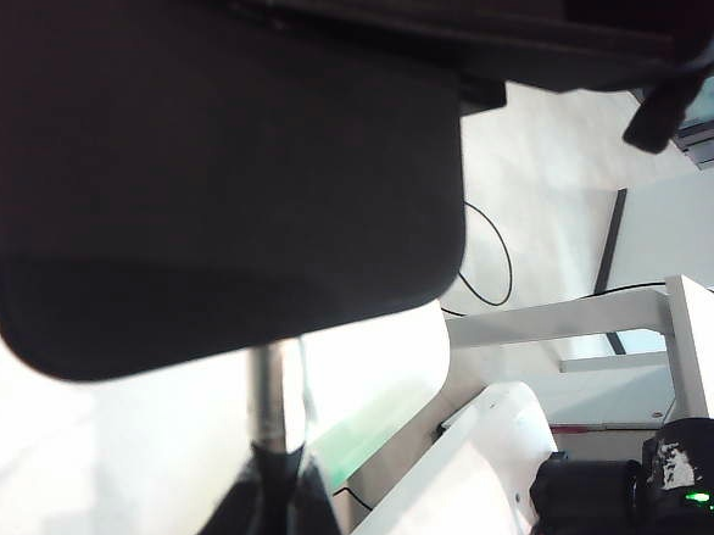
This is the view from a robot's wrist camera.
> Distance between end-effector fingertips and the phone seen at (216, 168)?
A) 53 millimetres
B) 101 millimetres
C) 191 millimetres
A)
